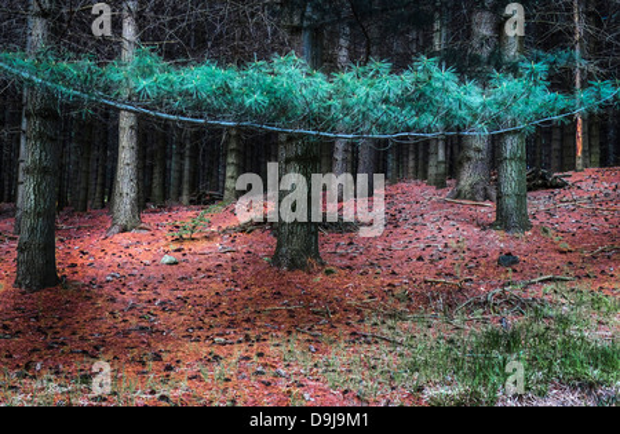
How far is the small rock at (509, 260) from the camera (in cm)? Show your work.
Opposite edges: (497, 263), (518, 257)
True size ≈ 34.0 cm
Size in the image = √((518 − 497)² + (263 − 257)²) = 22 px
Focal length ≈ 420 px
Depth = focal length × true size / size in the image = 420 × 34.0 / 22 = 649.1 cm
